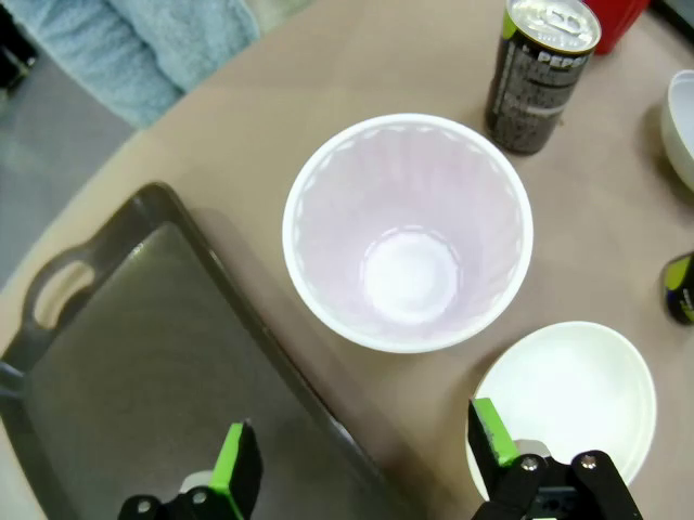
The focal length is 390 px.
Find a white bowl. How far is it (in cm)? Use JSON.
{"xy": [408, 222], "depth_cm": 24.5}
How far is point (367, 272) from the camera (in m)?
0.248
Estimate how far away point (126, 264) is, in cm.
28.1
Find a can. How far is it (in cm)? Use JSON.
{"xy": [550, 37], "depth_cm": 14.5}
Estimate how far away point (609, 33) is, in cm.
23.0
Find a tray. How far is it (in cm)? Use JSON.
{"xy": [121, 398], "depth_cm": 25.5}
